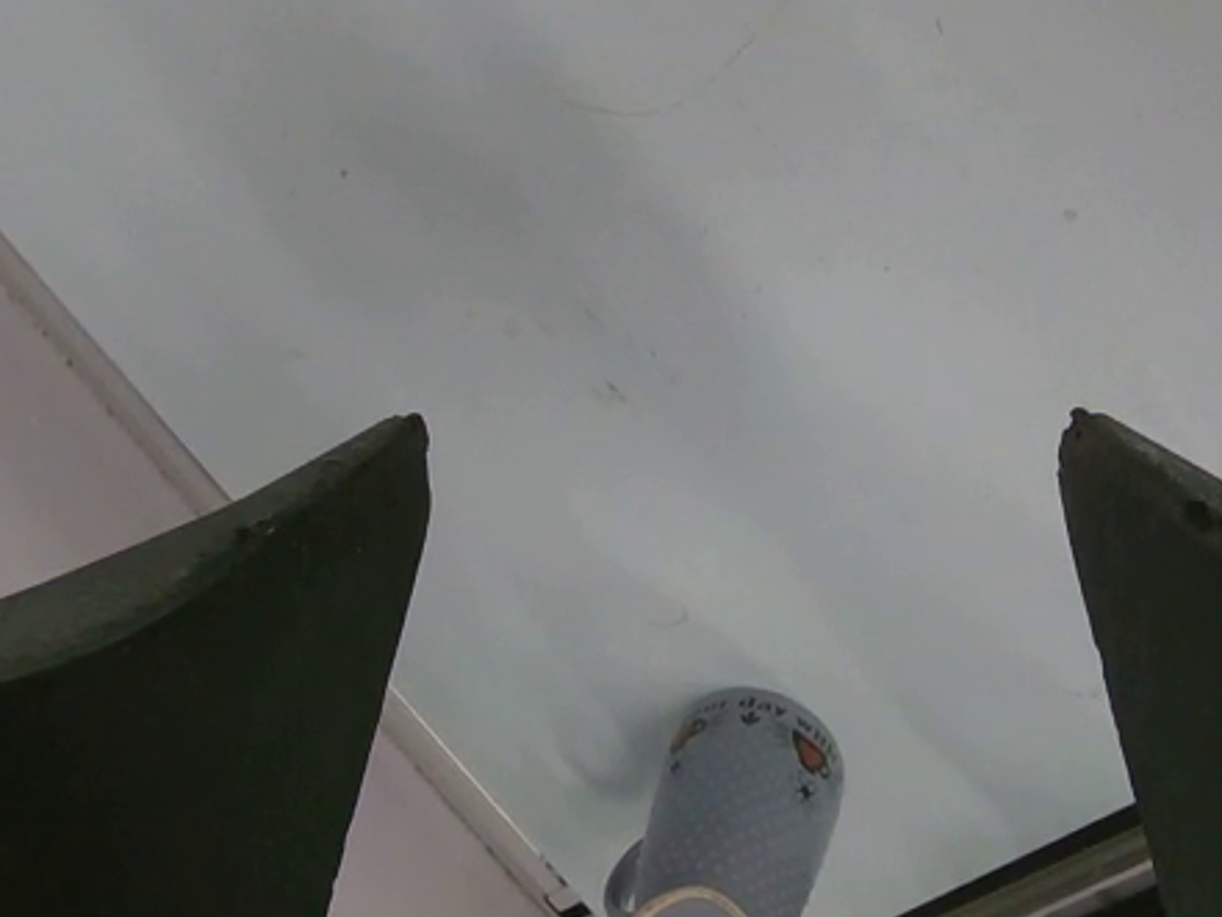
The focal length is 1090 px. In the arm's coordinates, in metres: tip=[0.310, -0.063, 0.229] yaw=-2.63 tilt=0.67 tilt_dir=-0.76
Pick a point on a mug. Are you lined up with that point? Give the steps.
Mug: at (746, 813)
Going straight down, the gripper lands at: (906, 203)
Error right in the image ≈ -0.043 m
Error up in the image ≈ -0.202 m
Image right, in the arm's axes = (cos(yaw), sin(yaw)) = (cos(-2.63), sin(-2.63)) = (-0.872, -0.490)
Image up, in the arm's axes = (-sin(yaw), cos(yaw)) = (0.490, -0.872)
Move = error right · image right + error up · image up = -0.043 · (-0.872, -0.490) + (-0.202) · (0.490, -0.872) = (-0.061, 0.197) m
New position = tip + move = (0.310, -0.063) + (-0.061, 0.197) = (0.249, 0.134) m
Distance to move = √((-0.061)² + 0.197²) = 0.206 m
Lined up (within 0.02 m)? 0.206 ≥ 0.02, so no
